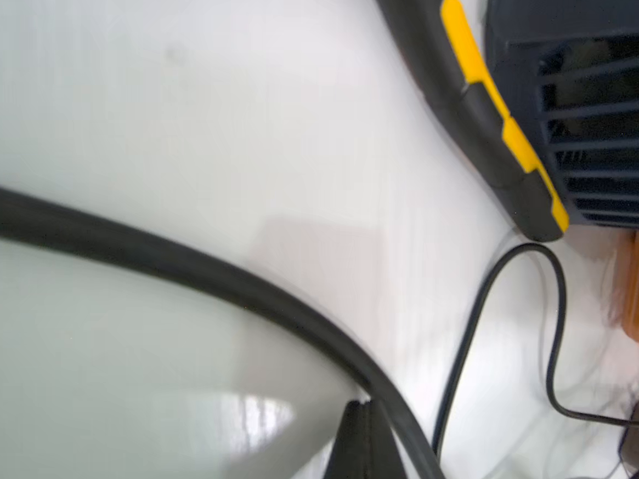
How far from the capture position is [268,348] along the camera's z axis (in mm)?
88

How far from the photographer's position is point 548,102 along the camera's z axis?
101mm

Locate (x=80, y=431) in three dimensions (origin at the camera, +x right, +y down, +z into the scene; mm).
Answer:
(-41, 31, 73)

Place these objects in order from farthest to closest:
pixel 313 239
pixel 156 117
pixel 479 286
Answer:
1. pixel 479 286
2. pixel 313 239
3. pixel 156 117

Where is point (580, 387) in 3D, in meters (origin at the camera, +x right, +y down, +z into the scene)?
(0.129, 0.068, 0.172)

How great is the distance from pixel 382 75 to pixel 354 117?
1.4cm

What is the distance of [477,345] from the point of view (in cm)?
12.6

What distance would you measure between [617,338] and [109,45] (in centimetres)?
24.8

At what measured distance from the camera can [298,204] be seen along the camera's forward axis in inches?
3.37

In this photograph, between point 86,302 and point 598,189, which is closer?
point 86,302

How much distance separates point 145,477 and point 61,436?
0.057 feet

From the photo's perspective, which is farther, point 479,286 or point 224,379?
point 479,286

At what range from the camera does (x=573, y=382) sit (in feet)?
0.548

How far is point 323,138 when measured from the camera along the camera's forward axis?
3.37 inches

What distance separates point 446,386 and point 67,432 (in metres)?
0.099

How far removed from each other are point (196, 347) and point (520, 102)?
0.353 ft

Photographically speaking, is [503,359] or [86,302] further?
[503,359]

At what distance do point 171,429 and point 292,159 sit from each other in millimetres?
57

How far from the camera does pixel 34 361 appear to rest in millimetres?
68

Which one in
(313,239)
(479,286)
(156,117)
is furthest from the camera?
(479,286)

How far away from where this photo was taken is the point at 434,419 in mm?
120

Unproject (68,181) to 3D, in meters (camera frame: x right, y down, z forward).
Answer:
(-0.040, -0.009, 0.065)

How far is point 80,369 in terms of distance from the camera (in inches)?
2.82
